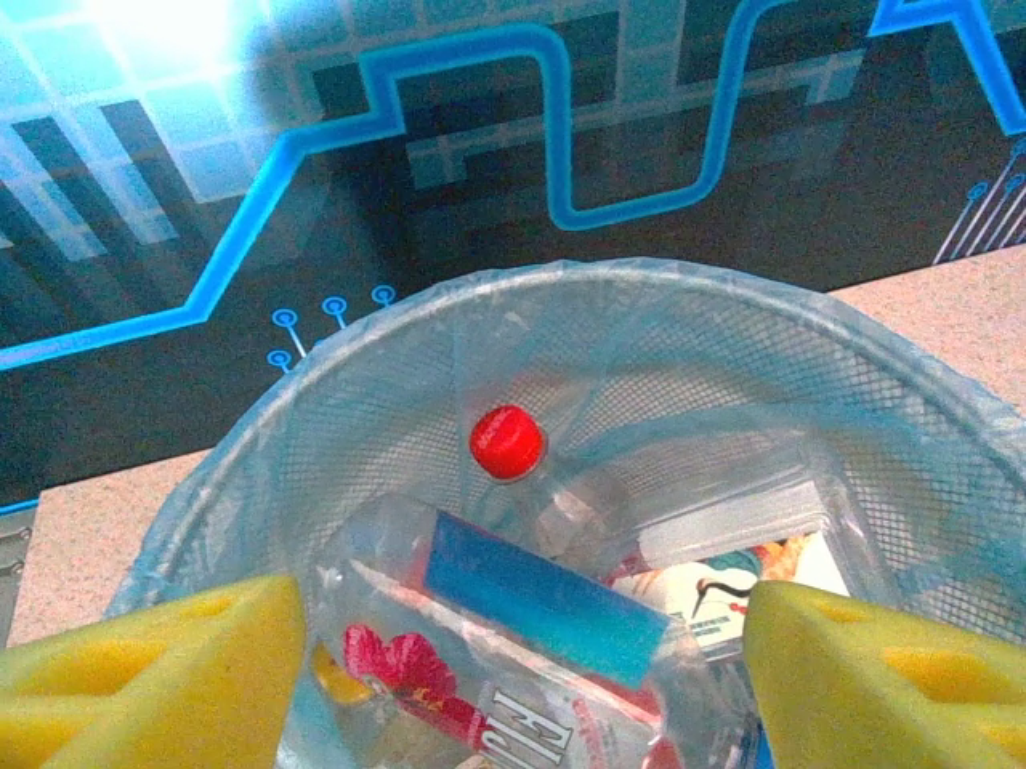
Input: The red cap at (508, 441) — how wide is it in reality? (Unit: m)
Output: 0.032 m
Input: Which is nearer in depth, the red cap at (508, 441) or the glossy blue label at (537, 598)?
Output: The glossy blue label, it seems.
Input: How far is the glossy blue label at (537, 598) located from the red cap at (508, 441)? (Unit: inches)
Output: About 3.4 in, straight-line.
